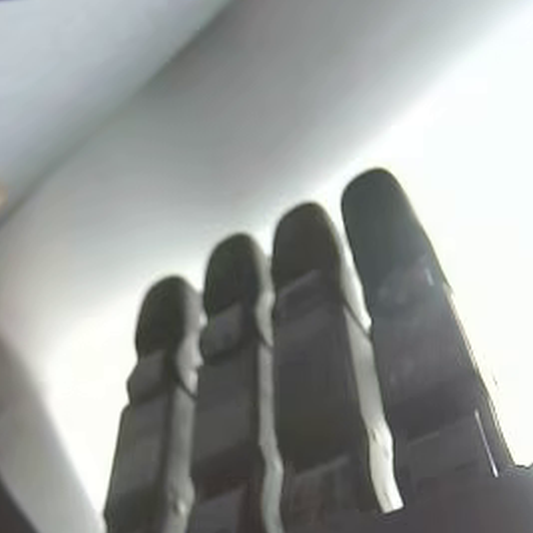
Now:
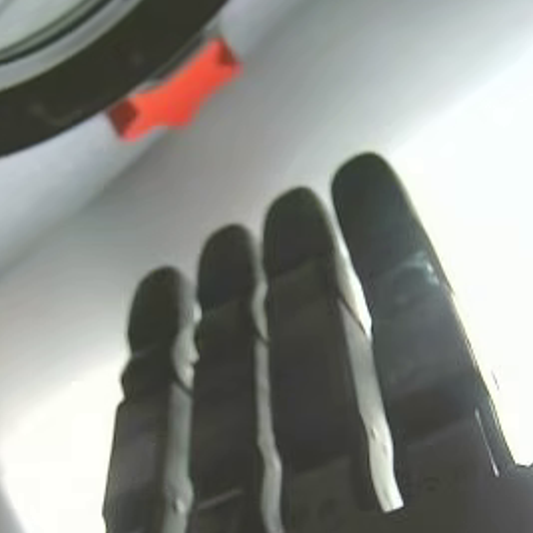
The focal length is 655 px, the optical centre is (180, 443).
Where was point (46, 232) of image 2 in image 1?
[99, 121]
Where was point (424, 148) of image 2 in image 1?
out of view
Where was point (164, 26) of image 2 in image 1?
out of view
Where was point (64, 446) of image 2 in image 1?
[113, 365]
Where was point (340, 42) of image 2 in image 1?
out of view
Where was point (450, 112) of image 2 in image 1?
out of view
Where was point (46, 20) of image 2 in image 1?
out of view
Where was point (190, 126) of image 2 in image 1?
out of view
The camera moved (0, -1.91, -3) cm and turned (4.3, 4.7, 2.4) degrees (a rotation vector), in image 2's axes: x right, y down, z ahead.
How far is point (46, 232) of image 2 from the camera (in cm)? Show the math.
Match in image 1: (99, 121)
Lens distortion: small
Without the rotation = (99, 121) rotated by (-4.3, -4.7, -2.4) degrees = (35, 181)
Disparity in y = 181 - 232 = -51 px
Pixels from centre = 181 - 443 = -262 px
Depth = (focal length * move down - pixels from centre * move ahead) / disparity = (655 * (-1.91) - (-262) * (-3)) / (-51) = (-1251.05 - 786) / (-51) = -2037.05 / (-51) = 39.9 cm
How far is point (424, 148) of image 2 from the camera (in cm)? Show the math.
Match in image 1: out of view, so can't triangulate
Estimated depth: about 32.1 cm
